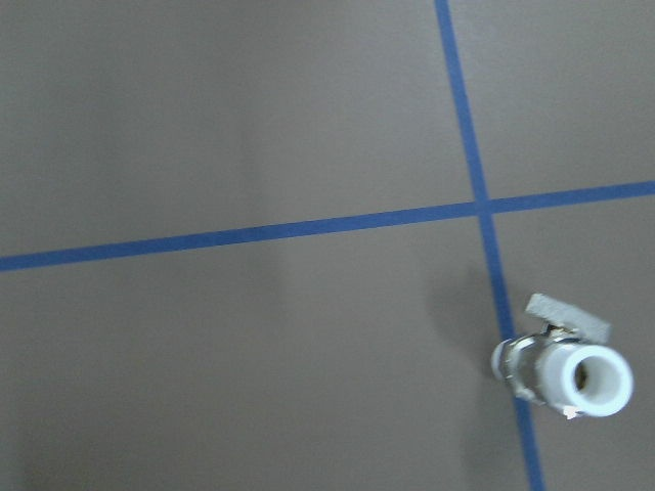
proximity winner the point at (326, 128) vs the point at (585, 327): The point at (585, 327)
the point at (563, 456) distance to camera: 34 cm
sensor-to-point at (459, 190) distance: 36 cm
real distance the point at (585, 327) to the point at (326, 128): 24 cm
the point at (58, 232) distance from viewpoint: 38 cm
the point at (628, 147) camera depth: 36 cm
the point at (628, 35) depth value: 37 cm
